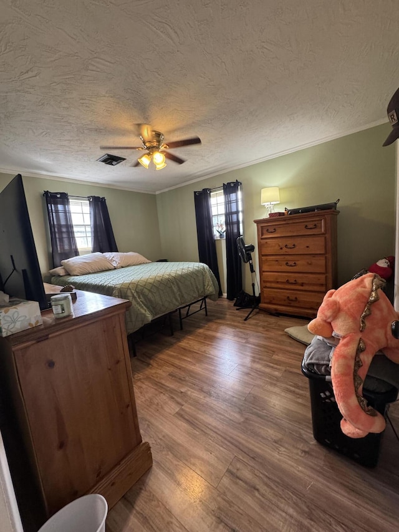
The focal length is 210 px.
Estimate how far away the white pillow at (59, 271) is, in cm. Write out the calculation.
Edges: (49, 274), (67, 271)
Real size ~ 27.3 cm
Size in pixels = sqrt((67 - 49)**2 + (274 - 271)**2) = 18 px
Distance from the camera = focal length * real size / size in pixels = 210 * 27.3 / 18 = 318.5 cm
